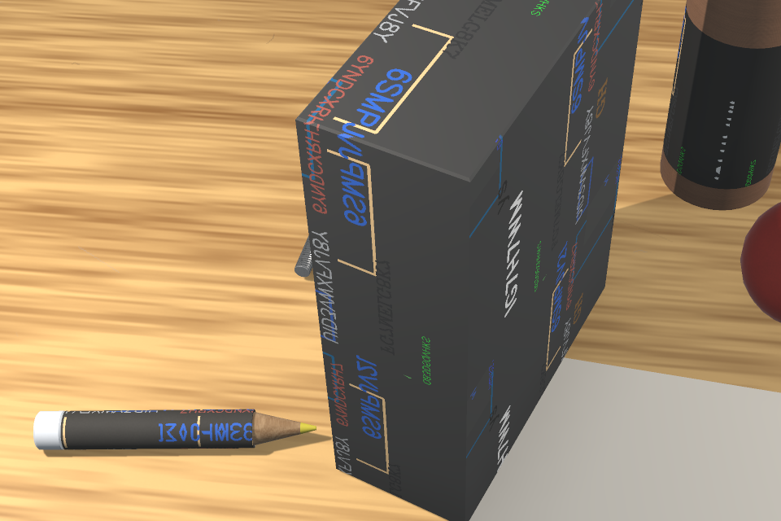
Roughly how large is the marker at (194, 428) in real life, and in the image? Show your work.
Physical size ≈ 12.0 cm
Edges: (33, 430), (315, 428)
Apparent size = √((315 − 33)² + (430 − 428)²) = 282 px
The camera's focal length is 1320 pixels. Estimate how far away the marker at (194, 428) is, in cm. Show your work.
Depth = focal length × physical size / apparent size = 1320 × 12.0 / 282 = 56.2 cm
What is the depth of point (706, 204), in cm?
65.7
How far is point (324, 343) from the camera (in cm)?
49.8
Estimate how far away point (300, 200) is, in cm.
67.3
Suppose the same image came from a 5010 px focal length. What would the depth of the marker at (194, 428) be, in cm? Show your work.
Depth = focal length × physical size / apparent size = 5010 × 12.0 / 282 = 213.2 cm
